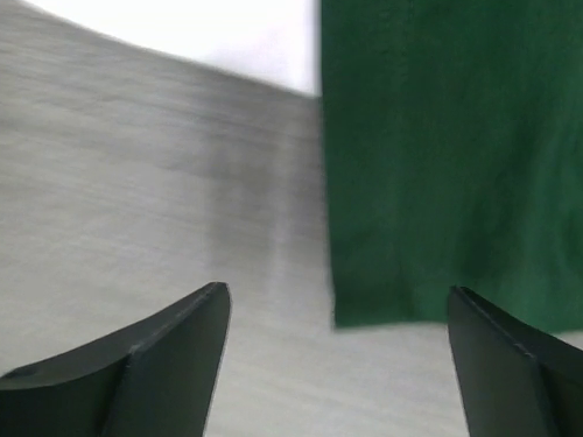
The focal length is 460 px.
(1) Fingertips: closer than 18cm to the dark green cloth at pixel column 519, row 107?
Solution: yep
